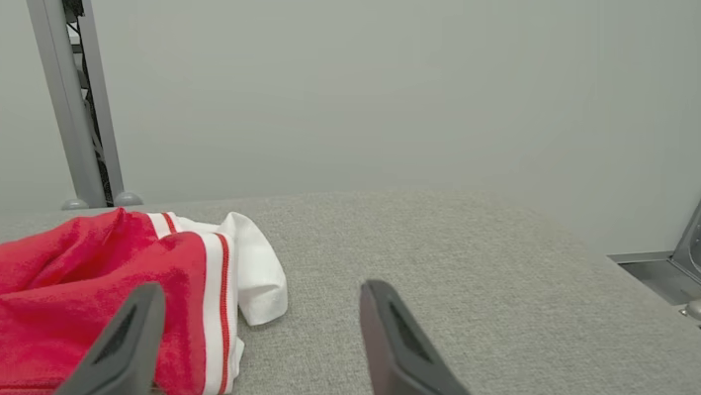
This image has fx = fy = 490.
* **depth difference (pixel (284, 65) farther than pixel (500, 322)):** 309 mm
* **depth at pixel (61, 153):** 558 mm
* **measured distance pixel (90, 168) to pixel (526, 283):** 517 mm
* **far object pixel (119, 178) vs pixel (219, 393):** Pixel (119, 178)
